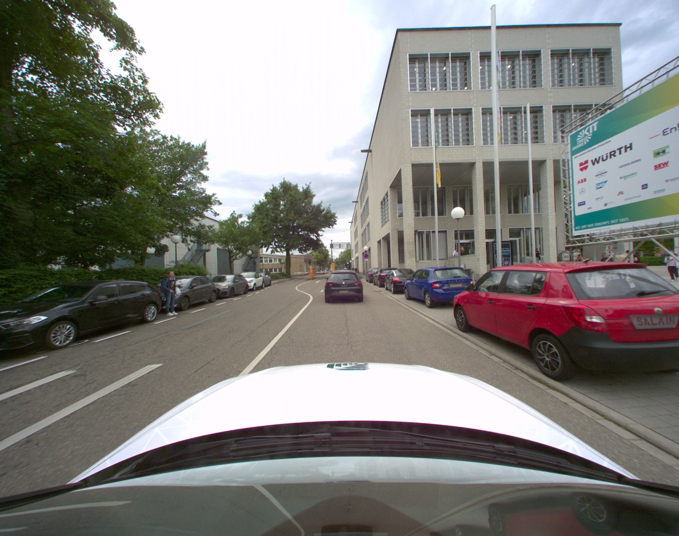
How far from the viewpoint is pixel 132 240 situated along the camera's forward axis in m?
12.0

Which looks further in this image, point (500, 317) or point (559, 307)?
point (500, 317)

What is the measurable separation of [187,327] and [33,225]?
20.4ft

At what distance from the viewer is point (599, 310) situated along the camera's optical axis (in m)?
2.94

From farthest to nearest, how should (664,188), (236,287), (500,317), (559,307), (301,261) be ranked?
(301,261)
(236,287)
(664,188)
(500,317)
(559,307)

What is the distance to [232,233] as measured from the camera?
27.4 meters

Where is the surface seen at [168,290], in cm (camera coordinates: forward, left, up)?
(939, 651, -87)

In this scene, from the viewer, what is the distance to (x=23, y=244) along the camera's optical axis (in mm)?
9506

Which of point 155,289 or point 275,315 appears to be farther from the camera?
point 155,289

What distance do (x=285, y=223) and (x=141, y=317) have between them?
3486 cm

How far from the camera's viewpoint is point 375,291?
15838mm

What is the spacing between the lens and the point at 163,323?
26.5ft

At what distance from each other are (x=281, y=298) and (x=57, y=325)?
849cm

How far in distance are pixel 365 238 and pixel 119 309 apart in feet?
141

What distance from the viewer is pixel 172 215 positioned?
16.9 metres

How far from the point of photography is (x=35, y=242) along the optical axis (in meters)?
9.84

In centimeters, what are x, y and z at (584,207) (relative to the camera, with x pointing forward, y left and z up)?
(719, -679, 165)

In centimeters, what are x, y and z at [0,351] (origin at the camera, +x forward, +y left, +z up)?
(559, 755, -184)

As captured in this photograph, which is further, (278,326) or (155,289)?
(155,289)

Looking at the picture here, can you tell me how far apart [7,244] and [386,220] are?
79.5 feet

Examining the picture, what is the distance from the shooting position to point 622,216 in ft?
20.6

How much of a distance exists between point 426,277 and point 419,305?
1.10 m

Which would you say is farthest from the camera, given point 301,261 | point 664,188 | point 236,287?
point 301,261
